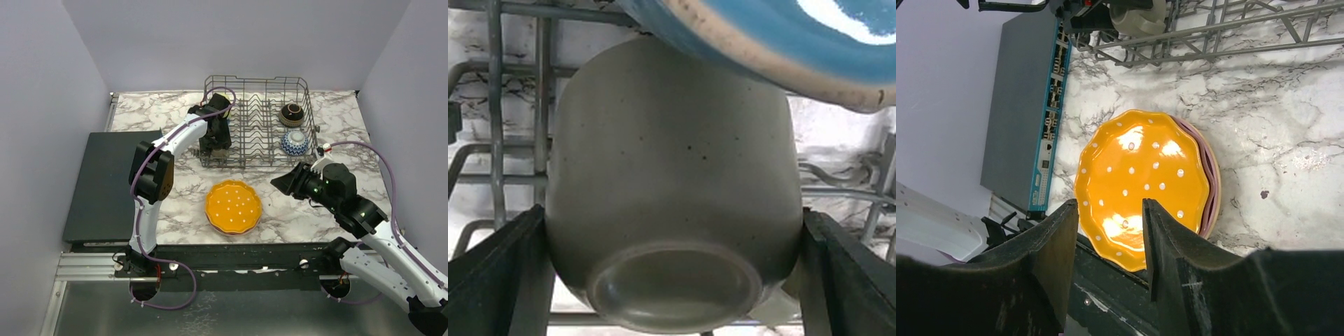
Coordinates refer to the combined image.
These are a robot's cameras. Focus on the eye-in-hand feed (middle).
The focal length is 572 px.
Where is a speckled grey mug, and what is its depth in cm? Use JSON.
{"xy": [669, 191], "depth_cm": 11.6}
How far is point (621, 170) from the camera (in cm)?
11.9
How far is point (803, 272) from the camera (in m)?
0.14
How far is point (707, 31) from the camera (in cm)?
6.7
